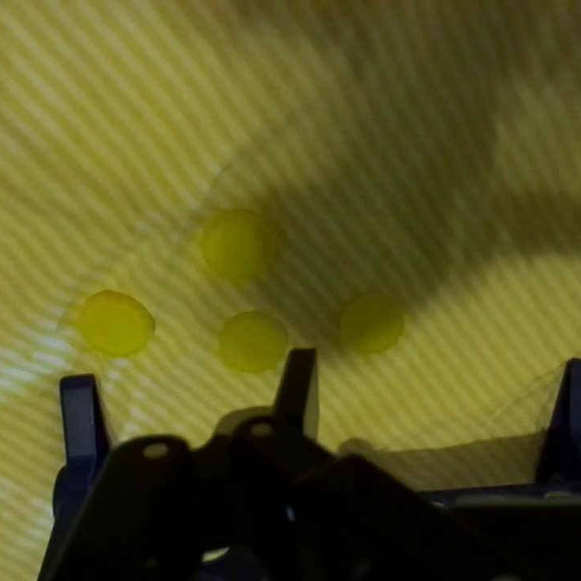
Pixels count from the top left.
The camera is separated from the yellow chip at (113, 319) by 26.6 centimetres.
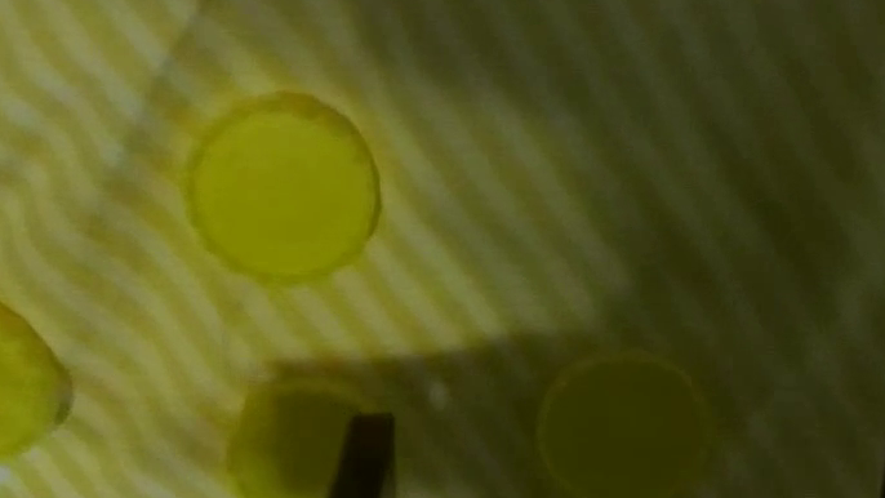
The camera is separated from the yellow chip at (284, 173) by 15.8 centimetres.
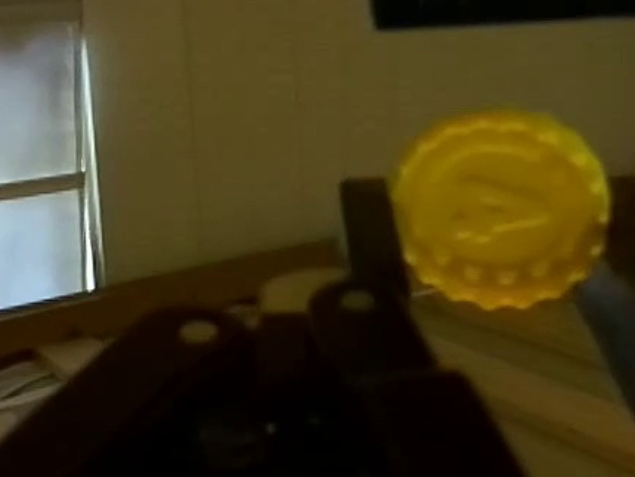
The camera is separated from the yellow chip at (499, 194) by 15.6 centimetres.
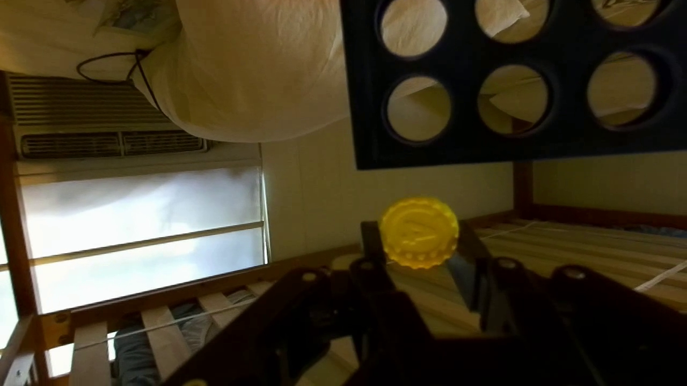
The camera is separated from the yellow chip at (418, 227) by 15.8 centimetres.
